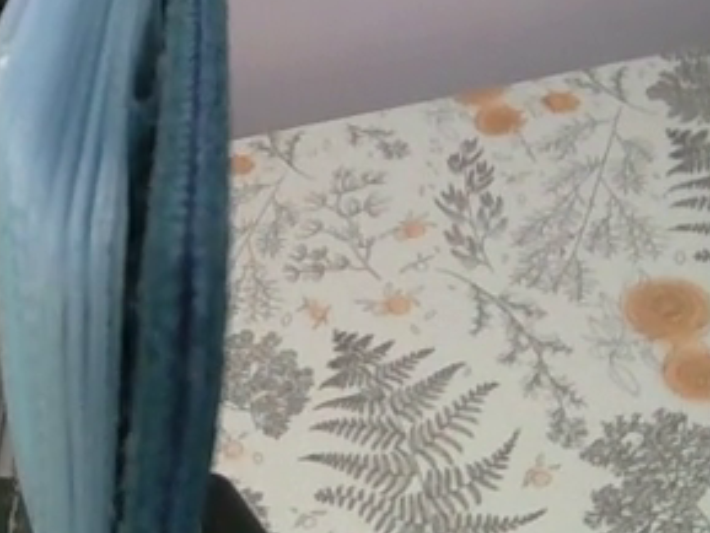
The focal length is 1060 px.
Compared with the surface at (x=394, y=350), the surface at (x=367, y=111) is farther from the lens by 0.14 m.
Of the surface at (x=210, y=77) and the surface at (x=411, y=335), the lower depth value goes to the surface at (x=210, y=77).
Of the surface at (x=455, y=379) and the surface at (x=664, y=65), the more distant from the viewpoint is the surface at (x=664, y=65).
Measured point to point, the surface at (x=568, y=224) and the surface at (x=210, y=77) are 0.56 m apart.
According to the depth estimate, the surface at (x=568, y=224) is 0.62 m from the camera.
